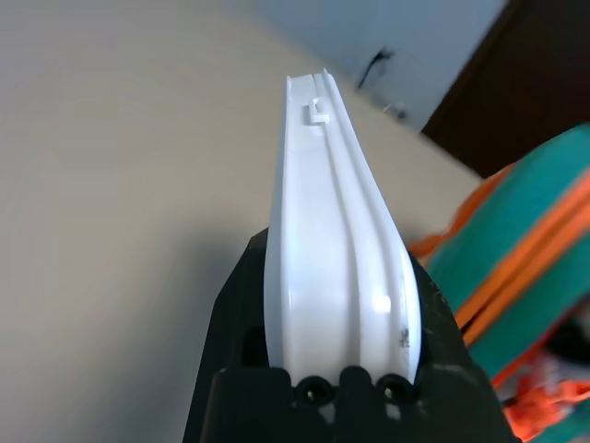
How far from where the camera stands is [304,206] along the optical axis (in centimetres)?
9.1

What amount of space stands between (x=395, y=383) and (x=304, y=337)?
0.02 meters

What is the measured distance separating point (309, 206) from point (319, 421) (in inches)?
1.91

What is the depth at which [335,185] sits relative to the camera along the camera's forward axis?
97 mm

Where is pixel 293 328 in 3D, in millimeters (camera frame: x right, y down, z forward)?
(-1, 21, 75)

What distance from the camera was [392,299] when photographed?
7.3cm

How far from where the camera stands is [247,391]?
6.2cm

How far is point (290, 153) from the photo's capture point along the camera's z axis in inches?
4.22

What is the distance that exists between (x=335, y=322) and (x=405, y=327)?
0.01 metres

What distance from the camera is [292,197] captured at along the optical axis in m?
0.09

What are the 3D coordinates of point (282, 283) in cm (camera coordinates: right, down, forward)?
(-0.3, 1.3, 7.8)

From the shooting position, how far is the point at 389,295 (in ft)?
0.24

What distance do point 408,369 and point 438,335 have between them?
1.0cm

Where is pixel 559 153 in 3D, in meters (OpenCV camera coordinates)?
(0.159, -0.042, 0.219)

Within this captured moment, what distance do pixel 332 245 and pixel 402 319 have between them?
22mm

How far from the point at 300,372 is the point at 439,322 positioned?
0.03 meters

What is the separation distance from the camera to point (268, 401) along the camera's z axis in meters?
0.06

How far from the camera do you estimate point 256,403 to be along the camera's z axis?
6.0 centimetres
